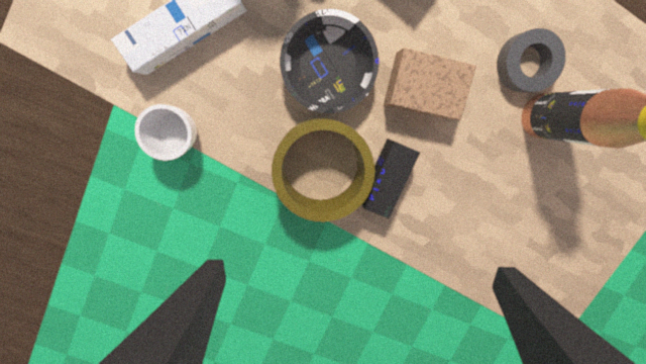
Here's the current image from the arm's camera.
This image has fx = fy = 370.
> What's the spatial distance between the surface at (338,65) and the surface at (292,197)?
roughly 0.137 m
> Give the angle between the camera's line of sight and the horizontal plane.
roughly 78 deg
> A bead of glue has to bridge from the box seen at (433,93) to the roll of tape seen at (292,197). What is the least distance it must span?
roughly 0.040 m
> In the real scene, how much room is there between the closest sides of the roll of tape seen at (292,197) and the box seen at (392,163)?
roughly 0.005 m
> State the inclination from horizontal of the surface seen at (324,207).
roughly 89 deg
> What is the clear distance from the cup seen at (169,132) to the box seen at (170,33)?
roughly 0.034 m
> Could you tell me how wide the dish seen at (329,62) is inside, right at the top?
roughly 0.081 m
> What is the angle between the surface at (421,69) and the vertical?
roughly 90 deg
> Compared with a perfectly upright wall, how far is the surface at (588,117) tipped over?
roughly 0 deg
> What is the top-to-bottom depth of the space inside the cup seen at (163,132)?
roughly 0.033 m
